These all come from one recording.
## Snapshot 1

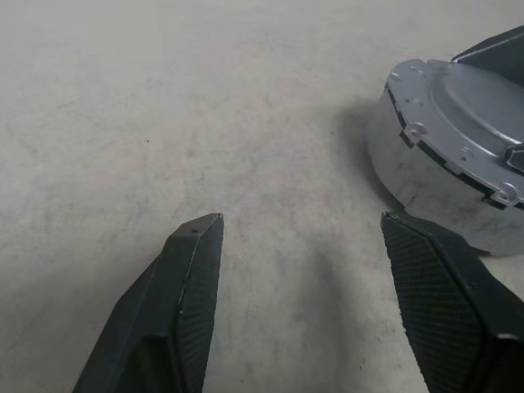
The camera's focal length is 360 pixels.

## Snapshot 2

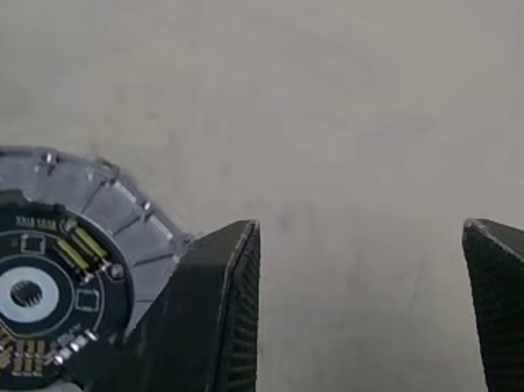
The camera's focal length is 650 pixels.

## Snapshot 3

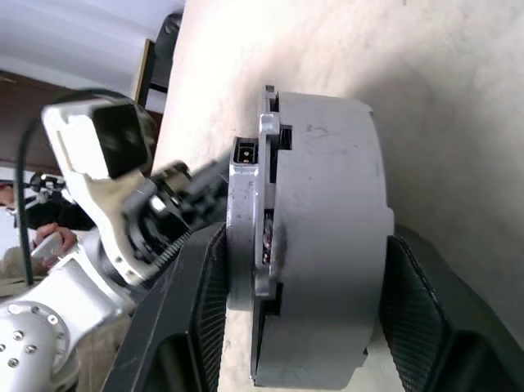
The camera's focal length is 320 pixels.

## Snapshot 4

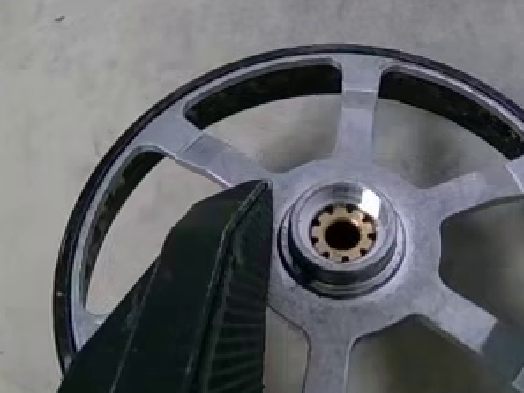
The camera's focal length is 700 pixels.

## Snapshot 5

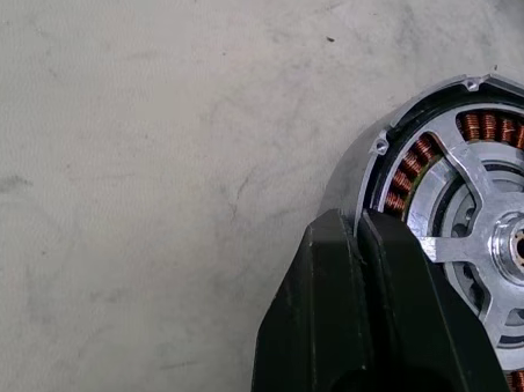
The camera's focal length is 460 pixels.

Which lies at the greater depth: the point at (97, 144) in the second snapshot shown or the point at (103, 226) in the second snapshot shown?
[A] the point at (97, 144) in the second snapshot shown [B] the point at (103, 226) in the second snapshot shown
[A] the point at (97, 144) in the second snapshot shown
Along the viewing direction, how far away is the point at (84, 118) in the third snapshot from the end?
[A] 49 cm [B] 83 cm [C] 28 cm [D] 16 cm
[D] 16 cm
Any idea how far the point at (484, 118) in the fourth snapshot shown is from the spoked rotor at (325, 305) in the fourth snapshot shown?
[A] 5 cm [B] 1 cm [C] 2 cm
[A] 5 cm
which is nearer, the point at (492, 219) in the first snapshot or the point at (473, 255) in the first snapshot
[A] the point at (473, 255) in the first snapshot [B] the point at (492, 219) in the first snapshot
[A] the point at (473, 255) in the first snapshot
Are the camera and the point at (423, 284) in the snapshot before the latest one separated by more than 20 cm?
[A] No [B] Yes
[A] No
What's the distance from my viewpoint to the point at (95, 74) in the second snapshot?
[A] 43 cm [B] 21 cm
[B] 21 cm
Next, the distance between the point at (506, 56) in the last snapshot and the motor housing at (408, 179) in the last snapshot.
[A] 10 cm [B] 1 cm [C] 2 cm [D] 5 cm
[A] 10 cm
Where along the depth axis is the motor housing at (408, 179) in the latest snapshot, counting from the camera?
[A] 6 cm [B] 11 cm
[B] 11 cm
